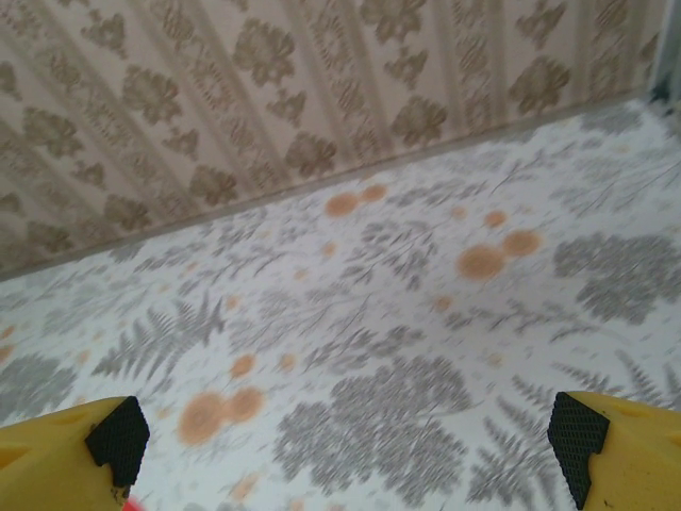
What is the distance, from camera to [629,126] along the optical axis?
1.399 ft

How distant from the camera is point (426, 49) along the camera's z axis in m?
0.444

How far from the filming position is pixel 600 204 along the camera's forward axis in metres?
0.374

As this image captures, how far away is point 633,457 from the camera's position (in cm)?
6.9

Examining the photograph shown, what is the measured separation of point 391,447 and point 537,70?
1.402ft

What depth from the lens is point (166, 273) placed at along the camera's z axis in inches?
20.10

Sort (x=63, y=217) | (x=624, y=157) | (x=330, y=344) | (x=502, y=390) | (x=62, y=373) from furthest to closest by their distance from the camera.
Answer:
1. (x=63, y=217)
2. (x=62, y=373)
3. (x=624, y=157)
4. (x=330, y=344)
5. (x=502, y=390)

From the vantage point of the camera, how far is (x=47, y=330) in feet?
1.679

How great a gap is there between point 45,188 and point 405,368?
0.537 m

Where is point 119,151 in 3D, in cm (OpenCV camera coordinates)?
(-28.2, -13.0, 51.8)

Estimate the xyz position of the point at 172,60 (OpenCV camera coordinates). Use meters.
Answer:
(-0.183, -0.209, 0.442)

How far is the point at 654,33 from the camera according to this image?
1.444 feet

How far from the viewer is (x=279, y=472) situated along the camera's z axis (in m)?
0.311

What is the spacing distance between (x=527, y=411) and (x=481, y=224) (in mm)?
183

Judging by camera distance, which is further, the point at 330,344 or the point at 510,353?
the point at 330,344

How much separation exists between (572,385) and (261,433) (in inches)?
9.34

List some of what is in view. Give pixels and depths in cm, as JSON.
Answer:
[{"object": "back wall", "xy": [213, 116], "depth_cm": 48.9}]

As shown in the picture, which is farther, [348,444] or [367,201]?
[367,201]
